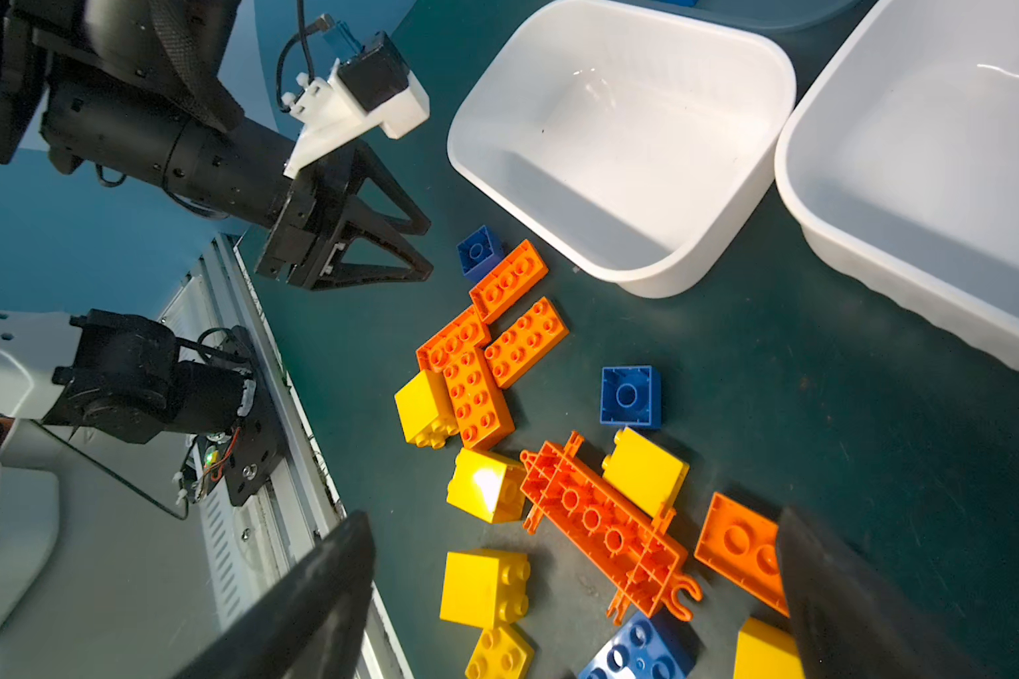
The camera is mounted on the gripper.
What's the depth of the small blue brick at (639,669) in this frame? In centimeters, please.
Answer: ~21.5 centimeters
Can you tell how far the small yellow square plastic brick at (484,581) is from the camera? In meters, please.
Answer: ~0.255 meters
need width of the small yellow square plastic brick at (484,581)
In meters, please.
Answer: ~0.048 meters
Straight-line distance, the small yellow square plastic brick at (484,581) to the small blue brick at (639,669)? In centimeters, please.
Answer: ~9.2 centimeters
